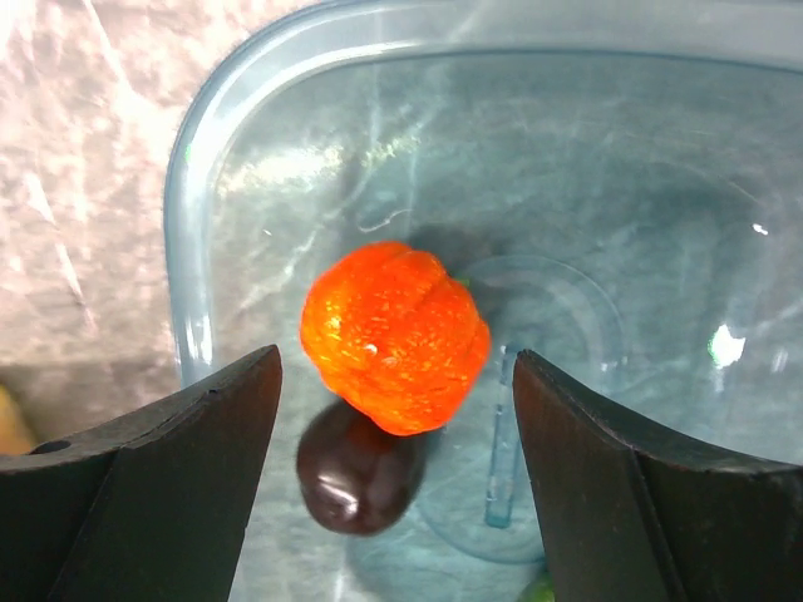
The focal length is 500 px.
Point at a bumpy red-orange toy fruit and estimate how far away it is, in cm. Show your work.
Position in the image: (395, 332)
Edge pixels: (324, 274), (466, 395)
Apparent size = √((466 - 324)² + (395 - 274)²) = 187 px
Actual size ≈ 7.1 cm
Distance from the camera = focal length · actual size / apparent size = 500 · 7.1 / 187 = 19.0 cm
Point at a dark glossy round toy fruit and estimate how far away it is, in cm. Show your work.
Position in the image: (355, 475)
Edge pixels: (297, 450), (414, 495)
Apparent size = √((414 - 297)² + (495 - 450)²) = 125 px
Actual size ≈ 5.9 cm
Distance from the camera = focal length · actual size / apparent size = 500 · 5.9 / 125 = 23.6 cm
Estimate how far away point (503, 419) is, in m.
0.253
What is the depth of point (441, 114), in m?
0.213
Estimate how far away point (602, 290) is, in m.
0.221
